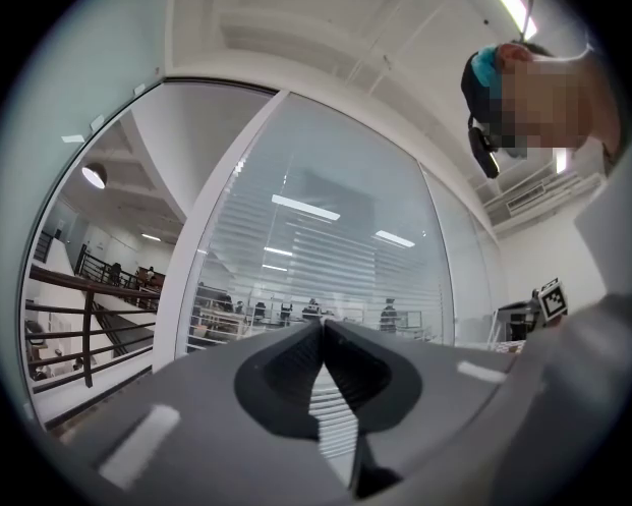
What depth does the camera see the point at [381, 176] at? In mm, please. ~675 millimetres
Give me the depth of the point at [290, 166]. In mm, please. ~479 millimetres
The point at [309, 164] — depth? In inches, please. ~20.3 inches
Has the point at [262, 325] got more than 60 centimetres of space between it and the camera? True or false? false
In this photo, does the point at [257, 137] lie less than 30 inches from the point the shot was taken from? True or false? true
